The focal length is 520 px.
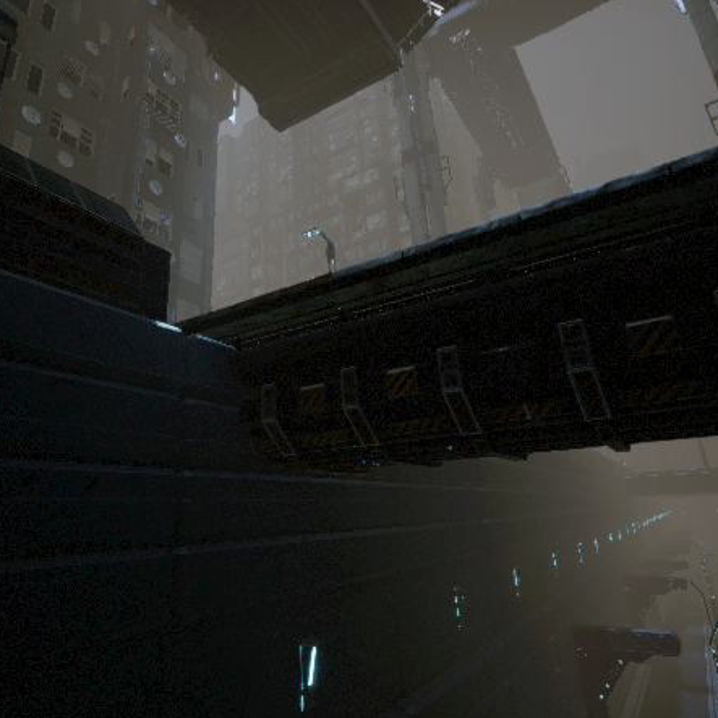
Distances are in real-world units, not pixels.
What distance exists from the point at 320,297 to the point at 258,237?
205ft

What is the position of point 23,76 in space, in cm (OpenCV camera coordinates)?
(-1129, -947, 1564)

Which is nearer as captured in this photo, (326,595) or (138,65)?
(326,595)

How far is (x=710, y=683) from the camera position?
3261cm

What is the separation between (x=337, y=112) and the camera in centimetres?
6410

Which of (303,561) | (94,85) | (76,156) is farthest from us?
(94,85)

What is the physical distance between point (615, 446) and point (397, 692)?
23.2 feet

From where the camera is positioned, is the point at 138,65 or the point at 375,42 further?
the point at 138,65

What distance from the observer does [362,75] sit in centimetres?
1966

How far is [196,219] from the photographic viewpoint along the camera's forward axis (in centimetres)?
2408

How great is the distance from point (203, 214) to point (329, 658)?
20.9m

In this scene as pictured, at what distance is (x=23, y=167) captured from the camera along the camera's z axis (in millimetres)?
6130

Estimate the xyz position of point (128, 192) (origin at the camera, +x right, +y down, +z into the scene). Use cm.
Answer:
(-895, -648, 1882)

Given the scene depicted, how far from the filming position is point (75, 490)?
5365 millimetres

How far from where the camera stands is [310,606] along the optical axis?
8809 millimetres

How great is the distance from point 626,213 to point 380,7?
1699cm

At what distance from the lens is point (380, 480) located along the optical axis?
461 inches

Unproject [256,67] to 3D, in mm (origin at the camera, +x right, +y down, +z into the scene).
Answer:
(-4125, -11704, 19427)

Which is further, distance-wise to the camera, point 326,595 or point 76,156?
point 76,156

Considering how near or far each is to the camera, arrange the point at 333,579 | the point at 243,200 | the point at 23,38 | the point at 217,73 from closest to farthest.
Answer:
the point at 333,579 → the point at 23,38 → the point at 217,73 → the point at 243,200

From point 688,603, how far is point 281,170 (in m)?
64.7

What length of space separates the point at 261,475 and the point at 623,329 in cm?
535

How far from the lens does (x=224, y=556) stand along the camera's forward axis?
278 inches
